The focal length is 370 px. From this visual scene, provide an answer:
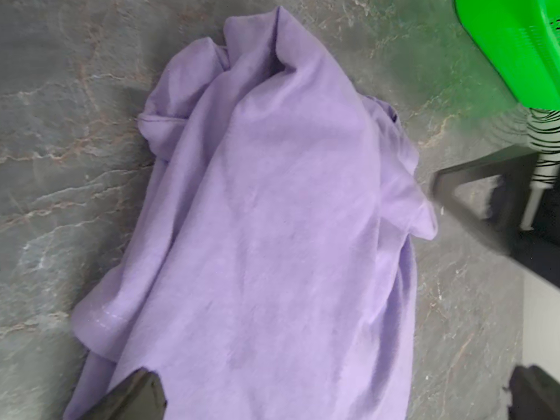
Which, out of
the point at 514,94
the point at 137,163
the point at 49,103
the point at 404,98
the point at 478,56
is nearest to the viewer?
the point at 49,103

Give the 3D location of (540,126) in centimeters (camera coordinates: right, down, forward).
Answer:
(49.5, -14.8, 63.1)

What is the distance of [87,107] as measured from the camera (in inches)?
6.63

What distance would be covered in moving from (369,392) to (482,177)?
0.133 metres

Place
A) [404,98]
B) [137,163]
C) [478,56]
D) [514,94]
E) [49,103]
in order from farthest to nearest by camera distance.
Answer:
[514,94] → [478,56] → [404,98] → [137,163] → [49,103]

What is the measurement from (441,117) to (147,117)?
320 mm

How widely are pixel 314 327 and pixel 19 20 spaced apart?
0.176m

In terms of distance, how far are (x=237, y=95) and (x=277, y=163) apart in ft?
0.123

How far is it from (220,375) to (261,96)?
119 mm

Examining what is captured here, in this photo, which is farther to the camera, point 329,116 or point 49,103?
point 329,116

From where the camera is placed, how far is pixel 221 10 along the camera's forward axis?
203 millimetres

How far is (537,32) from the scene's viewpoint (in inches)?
13.01

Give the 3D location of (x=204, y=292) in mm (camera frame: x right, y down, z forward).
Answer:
(-30, 32, 167)

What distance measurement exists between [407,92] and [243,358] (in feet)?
0.862

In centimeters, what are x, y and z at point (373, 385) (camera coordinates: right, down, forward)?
(5.6, 9.5, 22.2)

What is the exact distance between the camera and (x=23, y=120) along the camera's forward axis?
0.510 ft

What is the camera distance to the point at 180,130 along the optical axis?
0.175m

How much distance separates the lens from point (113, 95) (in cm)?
17.5

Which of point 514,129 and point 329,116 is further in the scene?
point 514,129

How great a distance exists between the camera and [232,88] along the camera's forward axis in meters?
0.175

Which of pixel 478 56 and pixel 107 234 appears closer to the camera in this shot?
pixel 107 234

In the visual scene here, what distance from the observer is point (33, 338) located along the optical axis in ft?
0.540

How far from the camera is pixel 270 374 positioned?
187 millimetres
